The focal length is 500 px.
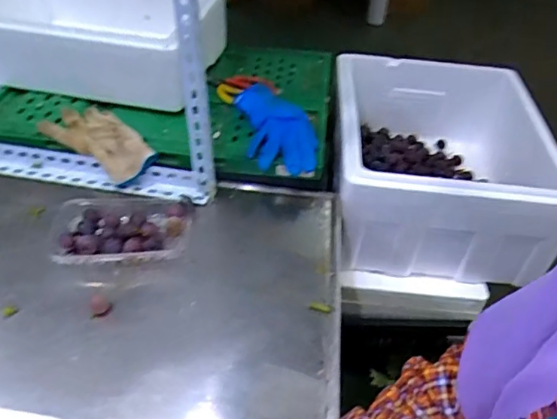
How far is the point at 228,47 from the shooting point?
967mm

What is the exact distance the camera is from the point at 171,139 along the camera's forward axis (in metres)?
0.790

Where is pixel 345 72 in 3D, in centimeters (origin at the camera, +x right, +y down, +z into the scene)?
(12.6, -25.9, 95.2)

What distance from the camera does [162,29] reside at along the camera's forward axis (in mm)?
970

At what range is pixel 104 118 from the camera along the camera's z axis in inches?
31.99

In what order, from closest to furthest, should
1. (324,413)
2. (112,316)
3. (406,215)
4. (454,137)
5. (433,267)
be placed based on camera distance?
(324,413), (112,316), (406,215), (433,267), (454,137)

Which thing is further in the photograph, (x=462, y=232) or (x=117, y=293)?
(x=462, y=232)

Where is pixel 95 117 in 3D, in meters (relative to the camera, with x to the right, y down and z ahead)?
(-0.298, -0.150, 0.818)

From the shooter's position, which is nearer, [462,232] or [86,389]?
[86,389]

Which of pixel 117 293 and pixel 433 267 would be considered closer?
pixel 117 293

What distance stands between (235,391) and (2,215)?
1.413ft

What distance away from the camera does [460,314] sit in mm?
863

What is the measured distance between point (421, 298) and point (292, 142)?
34.5cm

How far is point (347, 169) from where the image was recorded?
2.399 ft

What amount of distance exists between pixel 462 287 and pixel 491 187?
0.199 metres

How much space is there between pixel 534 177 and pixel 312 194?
0.489 metres

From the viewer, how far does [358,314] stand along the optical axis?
872 mm

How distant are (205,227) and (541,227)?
0.498m

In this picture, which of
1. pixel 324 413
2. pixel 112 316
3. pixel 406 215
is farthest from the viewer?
pixel 406 215

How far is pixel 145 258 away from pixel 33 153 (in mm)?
283

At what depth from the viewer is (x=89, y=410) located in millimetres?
536

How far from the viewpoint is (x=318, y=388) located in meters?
0.547

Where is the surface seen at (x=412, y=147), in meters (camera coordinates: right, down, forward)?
(0.274, -0.126, 1.023)
